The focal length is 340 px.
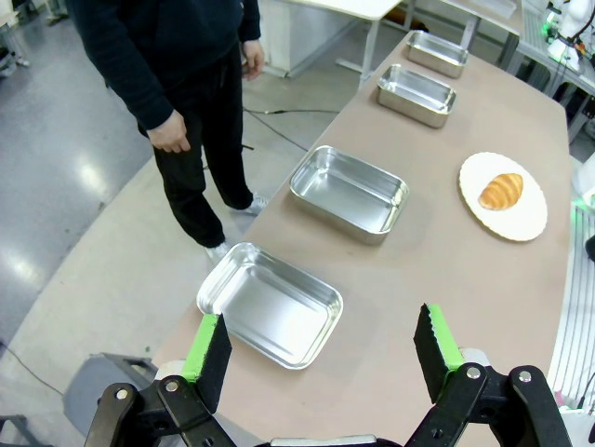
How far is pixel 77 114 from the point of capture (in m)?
2.055

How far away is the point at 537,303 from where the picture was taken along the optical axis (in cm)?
50.6

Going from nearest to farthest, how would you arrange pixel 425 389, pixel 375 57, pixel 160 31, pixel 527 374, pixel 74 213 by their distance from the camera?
pixel 527 374 → pixel 425 389 → pixel 160 31 → pixel 74 213 → pixel 375 57

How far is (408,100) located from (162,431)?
75.1 cm

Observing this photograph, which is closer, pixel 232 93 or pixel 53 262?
pixel 232 93

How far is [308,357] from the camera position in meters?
0.449

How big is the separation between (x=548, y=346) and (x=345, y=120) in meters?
0.623

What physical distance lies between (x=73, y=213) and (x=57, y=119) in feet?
3.355

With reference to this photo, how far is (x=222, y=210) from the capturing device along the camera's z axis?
163.8 centimetres

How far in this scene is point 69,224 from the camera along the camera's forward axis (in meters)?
1.605

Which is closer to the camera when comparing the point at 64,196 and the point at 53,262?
the point at 53,262

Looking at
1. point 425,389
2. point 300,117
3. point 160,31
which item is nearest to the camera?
point 425,389

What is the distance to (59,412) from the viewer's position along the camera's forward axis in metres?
1.117

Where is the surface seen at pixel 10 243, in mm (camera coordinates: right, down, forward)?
(-1743, 91, 1519)

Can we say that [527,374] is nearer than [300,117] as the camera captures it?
Yes

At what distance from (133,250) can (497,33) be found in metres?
3.741

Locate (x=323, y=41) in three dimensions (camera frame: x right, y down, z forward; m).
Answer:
(0.205, -1.450, 2.344)

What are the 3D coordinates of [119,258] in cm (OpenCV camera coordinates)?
(-89.0, 14.9, 152.5)

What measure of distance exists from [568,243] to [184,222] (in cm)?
126.2

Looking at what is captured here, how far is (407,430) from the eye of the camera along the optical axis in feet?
1.346

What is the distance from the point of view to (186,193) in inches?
44.61

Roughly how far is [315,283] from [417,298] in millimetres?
177

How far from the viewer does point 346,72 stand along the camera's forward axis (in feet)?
7.444
